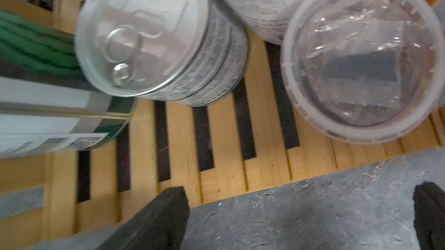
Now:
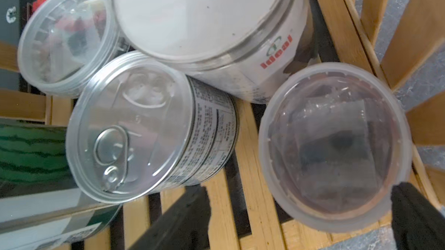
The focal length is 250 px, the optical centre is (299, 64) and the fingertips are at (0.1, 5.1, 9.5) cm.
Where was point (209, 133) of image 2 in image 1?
[222, 45]
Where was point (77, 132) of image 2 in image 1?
[87, 26]
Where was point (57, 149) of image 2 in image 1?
[66, 48]
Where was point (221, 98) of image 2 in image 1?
[235, 22]
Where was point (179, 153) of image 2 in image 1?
[192, 55]
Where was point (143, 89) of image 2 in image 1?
out of view
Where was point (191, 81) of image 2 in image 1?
out of view
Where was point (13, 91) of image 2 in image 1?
[21, 0]
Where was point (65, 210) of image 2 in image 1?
[74, 109]
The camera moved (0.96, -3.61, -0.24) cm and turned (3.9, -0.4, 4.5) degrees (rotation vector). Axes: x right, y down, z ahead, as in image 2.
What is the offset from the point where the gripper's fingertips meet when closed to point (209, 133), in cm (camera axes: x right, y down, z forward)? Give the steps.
Match in image 1: (222, 45)
Lens distortion: small, but non-square pixels can throw off triangulation
Depth ≈ 15.5 cm
Right of the camera ≈ -5.6 cm
Down from the camera ≈ 4.0 cm
Offset = (right, down, depth) - fingertips = (-5.6, 4.0, 15.5) - (0.1, 5.1, 9.5) = (-5.7, -1.1, 6.0) cm
Between the fingers? no
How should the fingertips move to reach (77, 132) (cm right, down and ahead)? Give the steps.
Match in image 1: (87, 26)
Lens distortion: small, but non-square pixels can throw off triangulation
Depth ≈ 14.2 cm
Right of the camera ≈ -12.7 cm
Down from the camera ≈ 3.6 cm
Offset = (right, down, depth) - fingertips = (-12.7, 3.6, 14.2) - (0.1, 5.1, 9.5) = (-12.8, -1.5, 4.7) cm
Between the fingers? no
